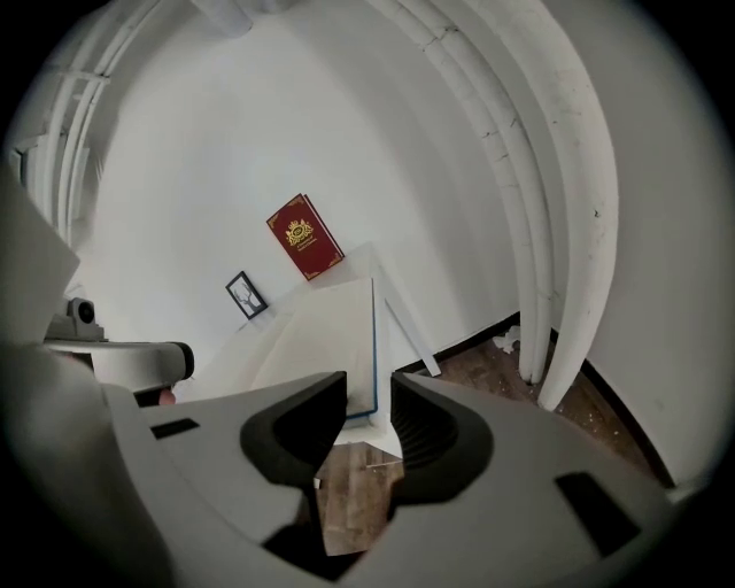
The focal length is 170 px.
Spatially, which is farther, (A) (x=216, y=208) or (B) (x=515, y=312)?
(B) (x=515, y=312)

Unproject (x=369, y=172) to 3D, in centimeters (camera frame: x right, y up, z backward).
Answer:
(0.3, 39.4, -51.6)

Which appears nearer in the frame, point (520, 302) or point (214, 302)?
point (520, 302)

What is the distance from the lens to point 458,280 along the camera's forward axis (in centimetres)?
67.3

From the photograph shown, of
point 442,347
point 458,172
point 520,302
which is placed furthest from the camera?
point 442,347

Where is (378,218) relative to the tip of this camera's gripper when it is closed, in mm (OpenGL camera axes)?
(42, 306, -477)

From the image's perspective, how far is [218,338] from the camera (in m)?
0.85

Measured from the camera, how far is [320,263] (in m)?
0.61

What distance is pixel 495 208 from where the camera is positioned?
1.772 ft

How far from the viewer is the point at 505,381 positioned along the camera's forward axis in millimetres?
596

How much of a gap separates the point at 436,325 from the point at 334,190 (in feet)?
2.31

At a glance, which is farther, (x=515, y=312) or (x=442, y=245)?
(x=515, y=312)

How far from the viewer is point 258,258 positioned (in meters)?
0.65

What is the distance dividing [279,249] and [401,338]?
0.65 m

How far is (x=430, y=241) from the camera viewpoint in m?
0.61

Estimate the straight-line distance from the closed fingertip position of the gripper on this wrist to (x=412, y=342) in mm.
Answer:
751

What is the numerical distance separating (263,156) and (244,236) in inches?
12.47

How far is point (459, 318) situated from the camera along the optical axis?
0.75 metres

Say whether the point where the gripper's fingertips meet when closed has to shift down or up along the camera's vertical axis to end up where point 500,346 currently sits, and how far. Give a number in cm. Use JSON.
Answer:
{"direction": "down", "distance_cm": 22.5}

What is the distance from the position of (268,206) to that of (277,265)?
23.6 centimetres

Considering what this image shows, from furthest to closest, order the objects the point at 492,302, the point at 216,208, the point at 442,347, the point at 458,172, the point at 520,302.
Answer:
the point at 442,347 → the point at 492,302 → the point at 216,208 → the point at 458,172 → the point at 520,302

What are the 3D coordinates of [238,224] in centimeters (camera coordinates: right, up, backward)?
(-52.5, 26.9, -58.3)

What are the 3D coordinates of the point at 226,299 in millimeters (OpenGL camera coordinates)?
(-709, -42, -732)

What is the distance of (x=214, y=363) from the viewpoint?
0.51m

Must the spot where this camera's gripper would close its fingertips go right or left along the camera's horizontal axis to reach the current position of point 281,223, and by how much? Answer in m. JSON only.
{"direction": "left", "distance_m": 0.295}

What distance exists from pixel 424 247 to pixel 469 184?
28.7 centimetres
